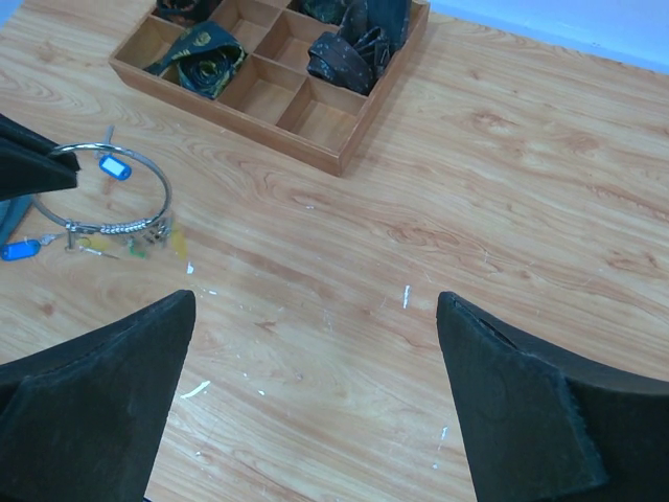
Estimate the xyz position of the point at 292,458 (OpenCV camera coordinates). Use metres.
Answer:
(-0.039, 0.212, 0.407)

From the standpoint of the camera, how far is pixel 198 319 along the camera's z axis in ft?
1.507

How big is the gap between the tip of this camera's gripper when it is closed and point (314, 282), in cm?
31.7

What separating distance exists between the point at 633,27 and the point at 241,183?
540 millimetres

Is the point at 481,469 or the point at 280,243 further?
the point at 280,243

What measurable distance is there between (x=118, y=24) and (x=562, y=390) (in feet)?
2.471

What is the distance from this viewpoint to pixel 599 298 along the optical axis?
44.0cm

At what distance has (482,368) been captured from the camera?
106 millimetres

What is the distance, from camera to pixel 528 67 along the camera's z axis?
21.41 inches

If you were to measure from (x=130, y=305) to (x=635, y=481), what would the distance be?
498 millimetres

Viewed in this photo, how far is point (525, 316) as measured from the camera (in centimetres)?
43.8

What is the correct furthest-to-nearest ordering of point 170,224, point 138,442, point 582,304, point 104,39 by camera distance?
1. point 104,39
2. point 170,224
3. point 582,304
4. point 138,442

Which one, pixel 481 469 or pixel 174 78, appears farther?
pixel 174 78

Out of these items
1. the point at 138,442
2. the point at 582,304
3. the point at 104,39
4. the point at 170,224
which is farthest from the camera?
the point at 104,39

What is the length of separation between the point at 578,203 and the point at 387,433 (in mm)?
343

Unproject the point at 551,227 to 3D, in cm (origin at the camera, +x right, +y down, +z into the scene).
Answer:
(25.5, -2.4, 46.9)

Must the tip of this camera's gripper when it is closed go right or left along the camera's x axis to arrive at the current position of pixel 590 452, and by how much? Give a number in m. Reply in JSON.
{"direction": "right", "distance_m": 0.047}

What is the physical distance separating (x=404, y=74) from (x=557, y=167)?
0.233 metres

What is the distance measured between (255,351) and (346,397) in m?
0.109

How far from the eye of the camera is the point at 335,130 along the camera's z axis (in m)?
0.525

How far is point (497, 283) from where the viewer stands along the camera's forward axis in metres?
0.452

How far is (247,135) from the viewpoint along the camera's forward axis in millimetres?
529

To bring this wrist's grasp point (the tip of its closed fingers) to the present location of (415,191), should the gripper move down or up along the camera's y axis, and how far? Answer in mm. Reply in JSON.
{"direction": "up", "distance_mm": 88}

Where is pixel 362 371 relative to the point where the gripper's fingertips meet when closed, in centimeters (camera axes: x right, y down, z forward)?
(3.9, 11.1, 28.1)

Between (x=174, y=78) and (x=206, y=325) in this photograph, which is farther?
(x=174, y=78)

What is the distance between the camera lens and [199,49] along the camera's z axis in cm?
49.5

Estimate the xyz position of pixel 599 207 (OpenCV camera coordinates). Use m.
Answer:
(0.315, -0.048, 0.473)
